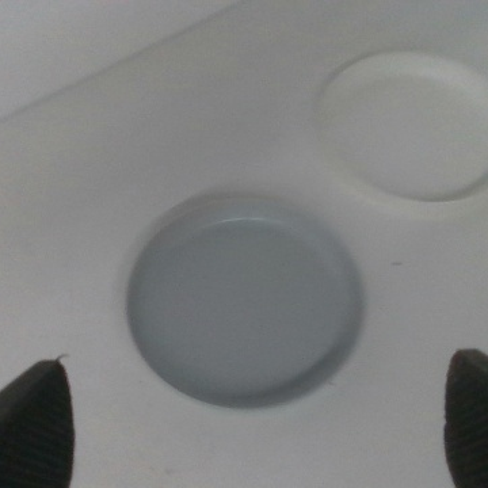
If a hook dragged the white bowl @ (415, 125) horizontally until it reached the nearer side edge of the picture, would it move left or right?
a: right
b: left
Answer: a
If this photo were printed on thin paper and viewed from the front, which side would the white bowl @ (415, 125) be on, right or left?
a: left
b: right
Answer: b
